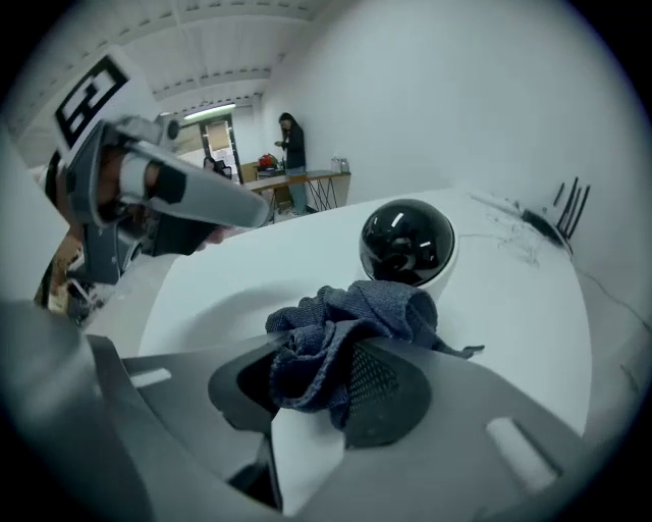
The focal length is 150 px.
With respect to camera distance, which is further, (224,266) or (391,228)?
(224,266)

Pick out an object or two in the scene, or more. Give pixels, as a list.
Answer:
- cloth [347, 317]

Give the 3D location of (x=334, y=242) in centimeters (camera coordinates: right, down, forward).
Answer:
(2.0, -2.4, 27.1)

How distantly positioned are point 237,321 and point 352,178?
1.467 meters

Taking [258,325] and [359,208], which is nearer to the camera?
[258,325]

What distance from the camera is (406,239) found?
0.269 ft

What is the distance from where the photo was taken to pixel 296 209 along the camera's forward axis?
2.412m

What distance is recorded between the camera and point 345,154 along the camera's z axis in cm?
128.2

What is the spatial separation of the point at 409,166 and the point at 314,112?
4.579 feet

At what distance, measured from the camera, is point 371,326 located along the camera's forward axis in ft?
0.283

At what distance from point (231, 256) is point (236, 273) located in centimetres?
6.2

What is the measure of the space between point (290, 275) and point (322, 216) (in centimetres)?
20.9

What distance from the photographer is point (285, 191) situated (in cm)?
250.7

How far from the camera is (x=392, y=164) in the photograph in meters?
0.924

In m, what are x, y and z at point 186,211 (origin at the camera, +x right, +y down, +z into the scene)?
(-0.076, -0.025, 0.068)

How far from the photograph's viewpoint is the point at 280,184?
1.188 m

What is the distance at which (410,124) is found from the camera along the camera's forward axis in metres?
0.685

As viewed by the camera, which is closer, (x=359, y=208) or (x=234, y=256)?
(x=234, y=256)
